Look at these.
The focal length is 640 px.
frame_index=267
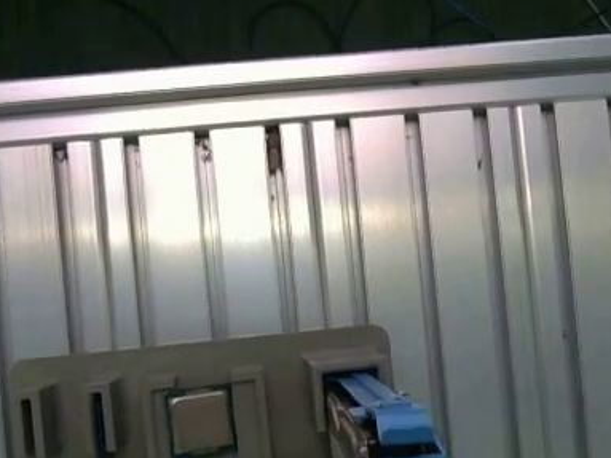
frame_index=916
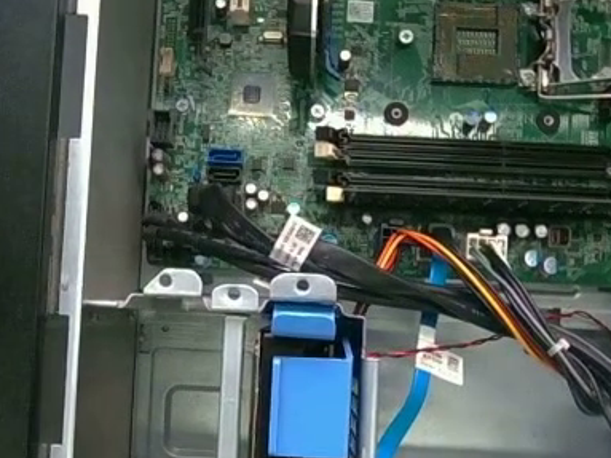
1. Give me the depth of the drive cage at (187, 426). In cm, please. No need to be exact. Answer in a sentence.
The camera is separated from the drive cage at (187, 426) by 31 cm.
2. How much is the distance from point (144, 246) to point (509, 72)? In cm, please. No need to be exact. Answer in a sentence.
The segment joining point (144, 246) and point (509, 72) has a length of 20 cm.
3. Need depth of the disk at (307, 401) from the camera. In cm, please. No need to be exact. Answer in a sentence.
The estimated depth of the disk at (307, 401) from the camera is 16 cm.
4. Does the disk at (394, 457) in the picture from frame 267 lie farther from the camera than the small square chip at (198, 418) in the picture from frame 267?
No.
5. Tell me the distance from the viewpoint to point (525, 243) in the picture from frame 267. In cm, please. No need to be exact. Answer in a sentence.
From where the picture was taken, point (525, 243) in the picture from frame 267 is about 37 cm away.
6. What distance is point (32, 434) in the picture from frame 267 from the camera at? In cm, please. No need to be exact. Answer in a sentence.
The camera's distance to point (32, 434) in the picture from frame 267 comes out to 31 cm.
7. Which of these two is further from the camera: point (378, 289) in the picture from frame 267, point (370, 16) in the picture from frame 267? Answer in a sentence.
Of point (378, 289) in the picture from frame 267 and point (370, 16) in the picture from frame 267, the more remote from the camera is point (370, 16) in the picture from frame 267.
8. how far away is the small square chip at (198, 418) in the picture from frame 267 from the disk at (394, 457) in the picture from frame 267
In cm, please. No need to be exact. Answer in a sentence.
A straight line from the disk at (394, 457) in the picture from frame 267 to the small square chip at (198, 418) in the picture from frame 267 would be 16 cm long.
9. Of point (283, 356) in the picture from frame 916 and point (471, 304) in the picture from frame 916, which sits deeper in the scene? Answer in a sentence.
From the camera's viewpoint, the farther of point (283, 356) in the picture from frame 916 and point (471, 304) in the picture from frame 916 is point (471, 304) in the picture from frame 916.
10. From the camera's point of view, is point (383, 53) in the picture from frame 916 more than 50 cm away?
No.
